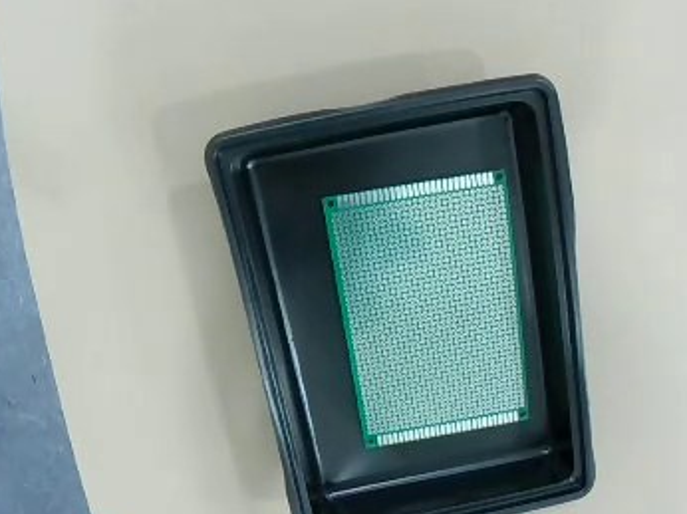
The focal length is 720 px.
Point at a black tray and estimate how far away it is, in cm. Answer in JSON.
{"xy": [354, 491], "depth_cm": 33.6}
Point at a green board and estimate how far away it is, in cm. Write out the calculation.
Position in the image: (419, 251)
Opposite edges: (343, 324), (517, 293)
Size in the image = √((517 − 343)² + (324 − 293)²) = 177 px
Real size ≈ 7.9 cm
Depth = focal length × real size / size in the image = 720 × 7.9 / 177 = 32.1 cm
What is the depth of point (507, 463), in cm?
33.2
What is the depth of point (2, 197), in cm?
113.2
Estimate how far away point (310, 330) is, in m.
0.32
